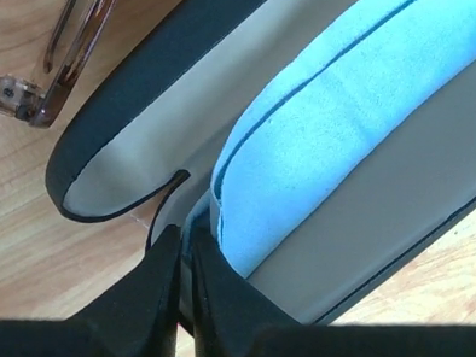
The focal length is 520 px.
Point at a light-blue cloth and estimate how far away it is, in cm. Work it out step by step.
Location: (439, 15)
Endpoints: (334, 23), (411, 111)
Apparent size = √((411 − 334)² + (111 − 23)²) = 117 px
Actual size ≈ 3.4 cm
Depth = focal length × actual size / apparent size = 520 × 3.4 / 117 = 15.1 cm
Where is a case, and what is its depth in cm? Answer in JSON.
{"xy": [424, 194], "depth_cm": 13.4}
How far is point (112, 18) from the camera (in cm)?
14.2
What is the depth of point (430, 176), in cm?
13.5
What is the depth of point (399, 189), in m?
0.138
